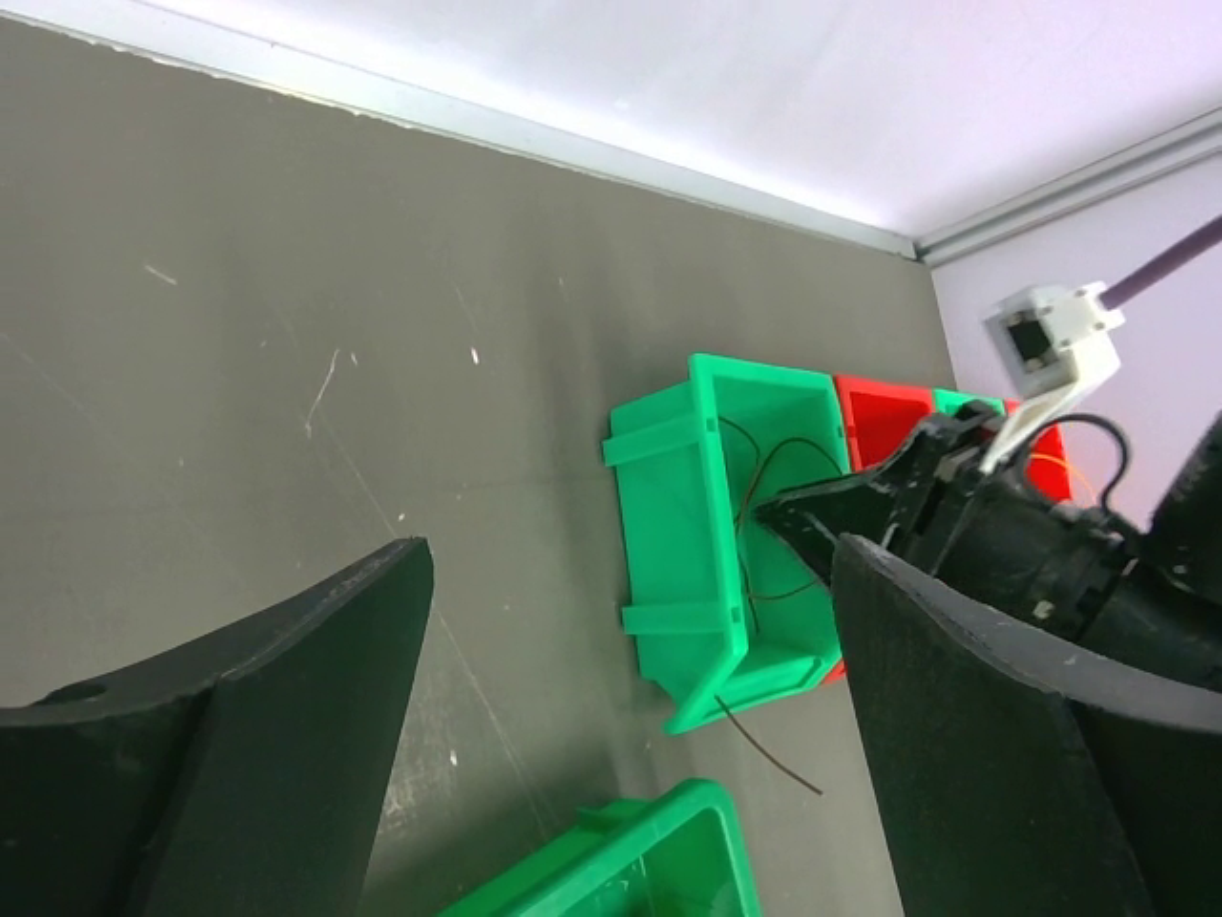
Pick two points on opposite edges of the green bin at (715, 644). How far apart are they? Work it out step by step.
True size: about 18.6 cm
Edge pixels: (714, 355), (753, 703)
Size in the image = sqrt((753 - 714)^2 + (703 - 355)^2) = 350 px
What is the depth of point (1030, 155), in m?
0.63
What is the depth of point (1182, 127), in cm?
61.4
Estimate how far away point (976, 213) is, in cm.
73.6
